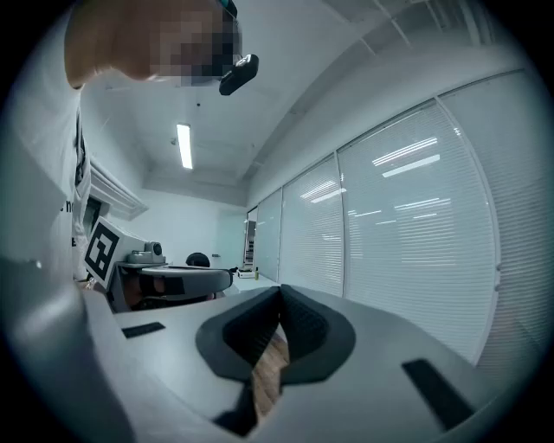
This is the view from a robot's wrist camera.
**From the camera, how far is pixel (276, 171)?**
approximately 240.7 cm

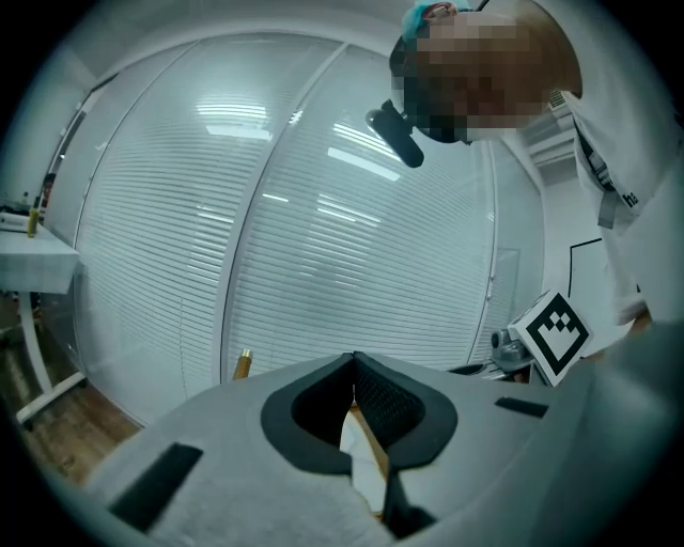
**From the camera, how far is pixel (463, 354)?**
approximately 66.9 cm

